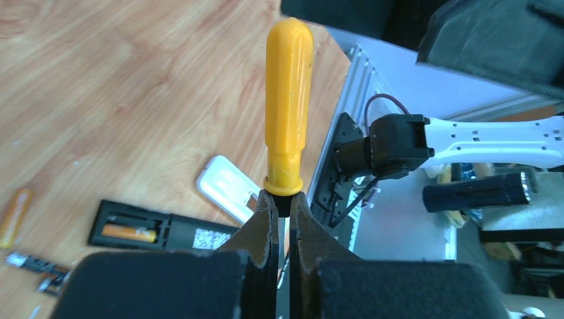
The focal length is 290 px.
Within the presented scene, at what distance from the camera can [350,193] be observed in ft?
1.650

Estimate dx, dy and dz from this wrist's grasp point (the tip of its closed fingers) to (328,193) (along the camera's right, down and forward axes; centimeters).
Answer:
(6.8, 3.2, 31.1)

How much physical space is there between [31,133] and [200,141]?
14.8 centimetres

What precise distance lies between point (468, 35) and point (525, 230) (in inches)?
170.50

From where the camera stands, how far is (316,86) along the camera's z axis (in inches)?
20.27

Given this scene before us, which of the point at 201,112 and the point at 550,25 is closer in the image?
the point at 550,25

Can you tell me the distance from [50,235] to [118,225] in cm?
4.6

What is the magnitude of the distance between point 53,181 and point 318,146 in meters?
0.352

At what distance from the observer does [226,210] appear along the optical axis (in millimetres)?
324

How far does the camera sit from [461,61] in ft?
0.302

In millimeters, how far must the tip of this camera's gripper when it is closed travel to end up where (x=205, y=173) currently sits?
184

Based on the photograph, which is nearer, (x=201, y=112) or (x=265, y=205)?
(x=265, y=205)

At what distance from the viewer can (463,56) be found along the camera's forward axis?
0.299ft

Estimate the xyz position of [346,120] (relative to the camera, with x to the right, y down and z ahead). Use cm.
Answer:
(11.2, -7.8, 54.1)

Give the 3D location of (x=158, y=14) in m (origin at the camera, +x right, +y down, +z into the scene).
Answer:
(-0.148, -0.170, 0.327)

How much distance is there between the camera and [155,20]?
0.324 m

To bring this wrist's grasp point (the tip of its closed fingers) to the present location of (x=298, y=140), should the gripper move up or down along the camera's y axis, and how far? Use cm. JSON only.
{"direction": "up", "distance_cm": 2.6}

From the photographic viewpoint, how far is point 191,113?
33.1 cm

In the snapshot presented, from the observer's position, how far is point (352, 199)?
1.666 feet

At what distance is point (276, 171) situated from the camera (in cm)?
12.6

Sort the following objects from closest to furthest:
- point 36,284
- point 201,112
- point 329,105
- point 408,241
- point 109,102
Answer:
point 36,284, point 109,102, point 201,112, point 329,105, point 408,241

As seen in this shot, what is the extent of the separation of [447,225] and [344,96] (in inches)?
20.14

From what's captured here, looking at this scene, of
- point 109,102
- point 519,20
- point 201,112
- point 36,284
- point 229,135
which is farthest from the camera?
point 229,135

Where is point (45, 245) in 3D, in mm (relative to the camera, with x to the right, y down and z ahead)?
(-187, 65, 220)

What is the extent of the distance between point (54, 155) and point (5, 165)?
30 millimetres

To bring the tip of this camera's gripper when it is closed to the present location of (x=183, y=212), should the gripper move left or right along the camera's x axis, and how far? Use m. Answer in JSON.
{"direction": "left", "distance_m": 0.107}

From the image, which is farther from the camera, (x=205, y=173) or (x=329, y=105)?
(x=329, y=105)
